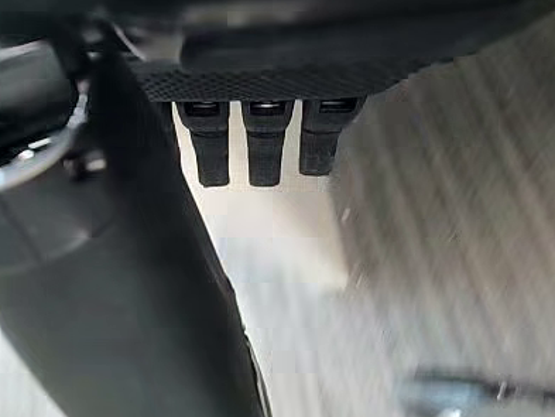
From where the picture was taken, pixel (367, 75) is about 3 in away.
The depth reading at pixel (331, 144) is 6 in.
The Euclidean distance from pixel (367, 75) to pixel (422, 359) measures 23 in.
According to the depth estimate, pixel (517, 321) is 22 in from the camera.
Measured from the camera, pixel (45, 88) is 2 in away.
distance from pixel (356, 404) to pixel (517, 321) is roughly 9 in
